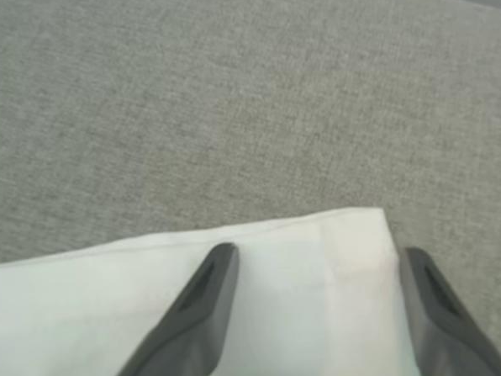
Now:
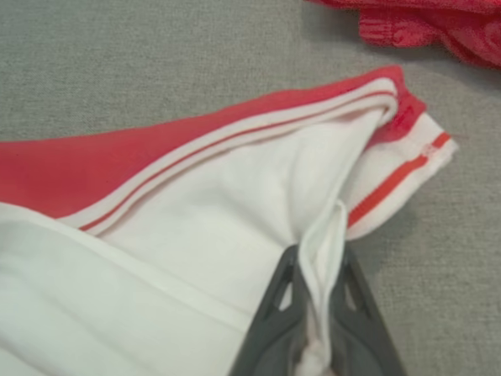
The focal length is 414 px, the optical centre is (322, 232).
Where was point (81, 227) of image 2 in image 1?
out of view
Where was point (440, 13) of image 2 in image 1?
out of view
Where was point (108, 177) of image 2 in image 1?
out of view
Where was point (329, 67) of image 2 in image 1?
out of view
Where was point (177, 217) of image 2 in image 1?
out of view
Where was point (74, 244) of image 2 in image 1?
out of view
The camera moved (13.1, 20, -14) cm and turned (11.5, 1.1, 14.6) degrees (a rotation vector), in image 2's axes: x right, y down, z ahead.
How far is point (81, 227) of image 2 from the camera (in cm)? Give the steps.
Match in image 1: out of view, so can't triangulate
Depth ~ 15.0 cm
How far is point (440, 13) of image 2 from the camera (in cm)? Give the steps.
Match in image 1: out of view, so can't triangulate
Depth ~ 19.2 cm
